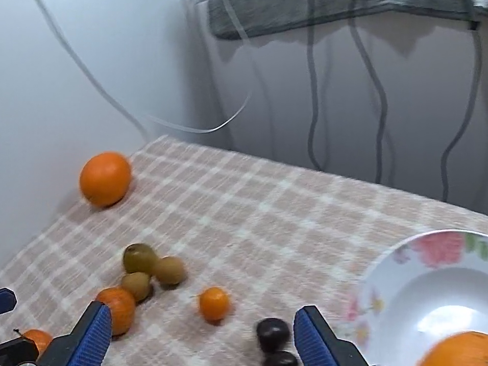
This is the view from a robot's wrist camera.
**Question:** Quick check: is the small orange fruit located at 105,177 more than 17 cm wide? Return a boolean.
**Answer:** False

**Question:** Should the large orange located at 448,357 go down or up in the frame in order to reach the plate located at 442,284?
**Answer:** Up.

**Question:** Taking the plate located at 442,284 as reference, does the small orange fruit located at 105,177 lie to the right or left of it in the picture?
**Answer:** Left.

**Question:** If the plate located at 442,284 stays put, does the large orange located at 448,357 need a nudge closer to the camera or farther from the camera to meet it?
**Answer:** Farther.

